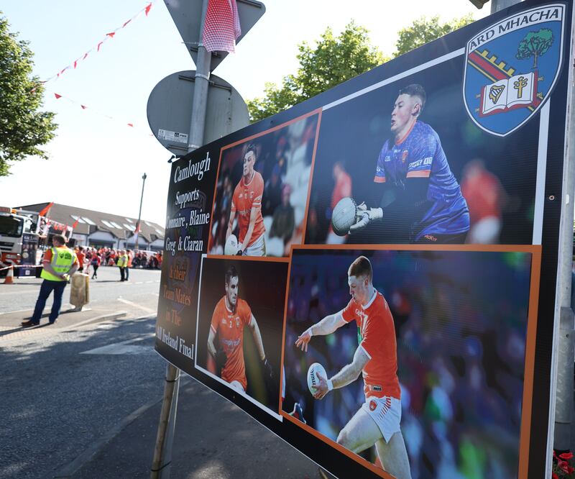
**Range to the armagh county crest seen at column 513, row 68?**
It's 1.731 metres away.

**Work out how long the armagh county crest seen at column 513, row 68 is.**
0.430 metres end to end.

